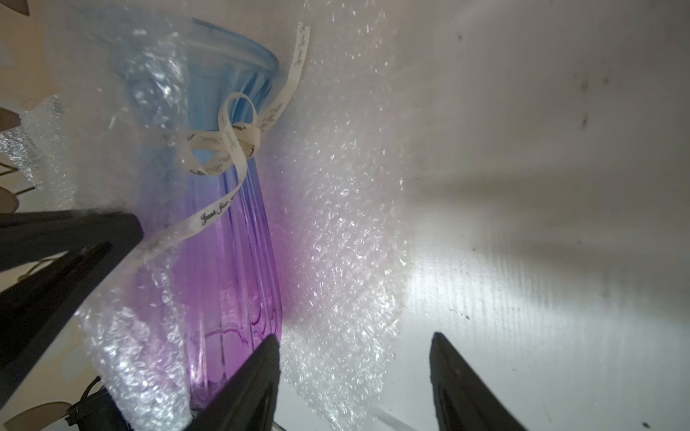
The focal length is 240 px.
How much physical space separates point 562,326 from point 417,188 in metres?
0.09

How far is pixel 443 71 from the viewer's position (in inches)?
4.69

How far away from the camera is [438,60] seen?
119 millimetres

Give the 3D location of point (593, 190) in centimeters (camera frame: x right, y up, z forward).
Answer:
(9.9, 0.8, 9.8)

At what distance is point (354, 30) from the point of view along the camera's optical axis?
5.45 inches

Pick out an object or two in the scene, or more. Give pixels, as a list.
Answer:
- cream ribbon (231, 142)
- ribbed glass vase (224, 261)

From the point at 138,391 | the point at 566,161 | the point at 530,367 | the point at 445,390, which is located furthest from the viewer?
the point at 138,391

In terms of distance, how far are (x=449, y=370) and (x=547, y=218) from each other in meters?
0.08

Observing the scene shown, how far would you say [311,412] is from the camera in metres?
0.23

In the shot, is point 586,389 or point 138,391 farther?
point 138,391

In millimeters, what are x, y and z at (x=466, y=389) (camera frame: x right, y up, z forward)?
(33, -46, 68)

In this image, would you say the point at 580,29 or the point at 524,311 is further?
the point at 524,311

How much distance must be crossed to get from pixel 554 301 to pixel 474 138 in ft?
0.26

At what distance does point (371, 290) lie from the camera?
164 millimetres

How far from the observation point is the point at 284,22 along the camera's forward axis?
16.5 cm

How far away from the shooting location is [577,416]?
114 mm

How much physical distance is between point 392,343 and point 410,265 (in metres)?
0.06

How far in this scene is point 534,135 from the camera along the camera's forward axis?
105 millimetres
